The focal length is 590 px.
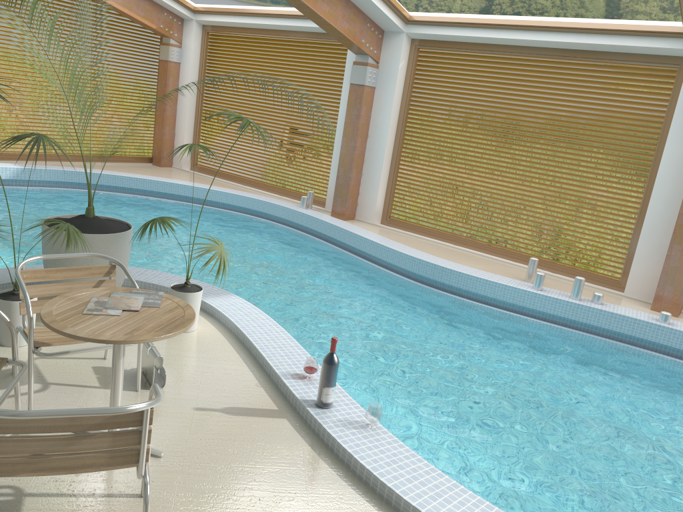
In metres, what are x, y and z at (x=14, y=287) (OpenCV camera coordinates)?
(-2.13, 0.20, 3.84)

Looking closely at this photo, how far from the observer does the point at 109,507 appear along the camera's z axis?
2579mm

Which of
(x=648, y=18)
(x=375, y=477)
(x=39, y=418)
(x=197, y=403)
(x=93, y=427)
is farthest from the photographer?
(x=648, y=18)

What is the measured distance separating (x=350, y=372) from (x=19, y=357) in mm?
2402

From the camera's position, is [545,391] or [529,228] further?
[529,228]

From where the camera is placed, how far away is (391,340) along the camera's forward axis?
5.66 meters

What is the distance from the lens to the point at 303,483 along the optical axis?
9.65 feet

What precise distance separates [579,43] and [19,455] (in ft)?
25.4

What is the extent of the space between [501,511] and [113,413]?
188 cm

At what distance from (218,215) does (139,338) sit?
7569 millimetres

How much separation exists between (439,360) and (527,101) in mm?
4862

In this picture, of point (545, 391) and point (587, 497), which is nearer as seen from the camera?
point (587, 497)

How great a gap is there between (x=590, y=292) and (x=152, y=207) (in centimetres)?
688

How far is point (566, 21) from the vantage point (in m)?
7.69

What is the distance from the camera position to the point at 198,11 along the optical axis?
11.7 m

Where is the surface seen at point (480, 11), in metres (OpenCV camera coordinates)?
(3.67, -6.44, 15.59)

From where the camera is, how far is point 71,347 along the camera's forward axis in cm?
398

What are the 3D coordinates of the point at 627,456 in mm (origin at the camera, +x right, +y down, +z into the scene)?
(2025, 1420, 4191)

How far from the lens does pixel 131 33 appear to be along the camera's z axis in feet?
39.9

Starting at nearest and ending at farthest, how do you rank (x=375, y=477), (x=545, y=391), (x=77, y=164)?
1. (x=375, y=477)
2. (x=545, y=391)
3. (x=77, y=164)

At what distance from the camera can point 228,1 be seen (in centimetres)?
1679

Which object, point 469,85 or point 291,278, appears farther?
point 469,85

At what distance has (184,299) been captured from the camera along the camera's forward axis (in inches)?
173
